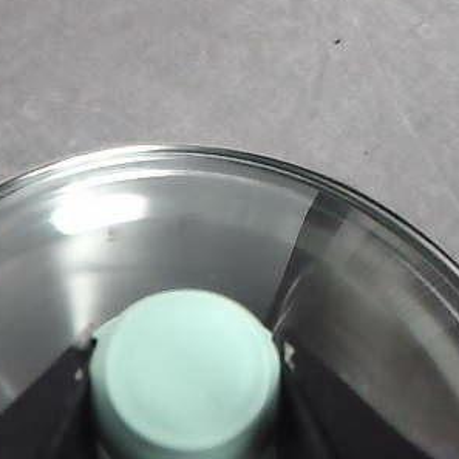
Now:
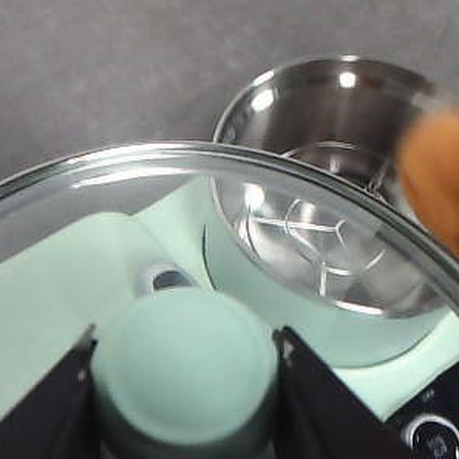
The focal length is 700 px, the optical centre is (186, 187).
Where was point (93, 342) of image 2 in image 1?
on the gripper
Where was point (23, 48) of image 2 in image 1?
out of view
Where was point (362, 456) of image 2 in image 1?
on the gripper
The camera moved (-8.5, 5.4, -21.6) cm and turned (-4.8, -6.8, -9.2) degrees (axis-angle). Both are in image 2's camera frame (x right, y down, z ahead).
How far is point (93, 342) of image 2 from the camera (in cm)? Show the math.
Match in image 1: it moves with the camera, so can't triangulate
Depth ≈ 11.5 cm
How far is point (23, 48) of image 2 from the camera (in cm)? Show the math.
Match in image 1: out of view, so can't triangulate
Depth ≈ 59.0 cm
